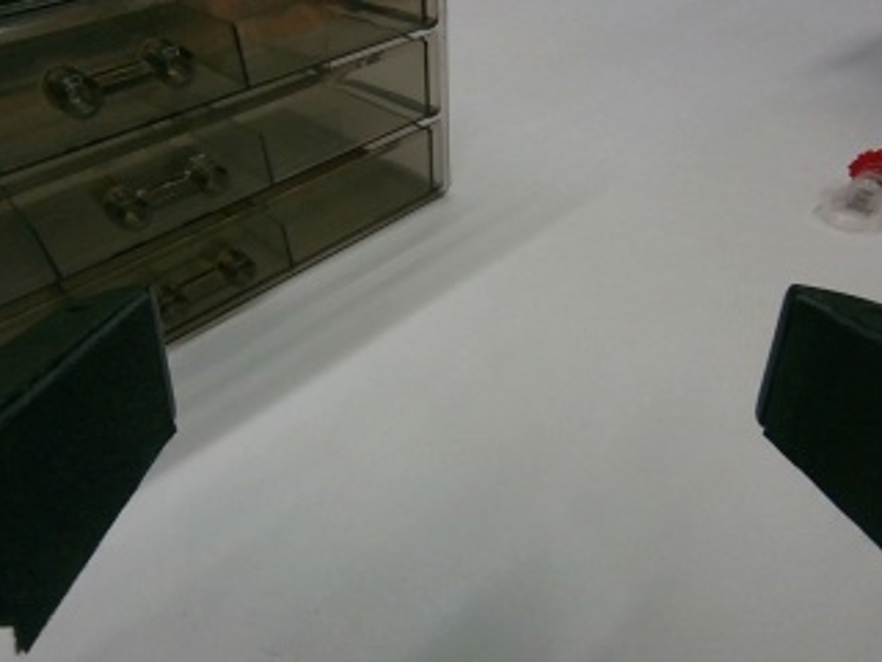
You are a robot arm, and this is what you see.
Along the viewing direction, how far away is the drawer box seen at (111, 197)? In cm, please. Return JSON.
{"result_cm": 16.7}
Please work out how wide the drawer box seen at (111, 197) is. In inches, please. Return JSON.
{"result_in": 1.2}
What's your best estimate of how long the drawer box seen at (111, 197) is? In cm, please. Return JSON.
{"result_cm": 6.9}
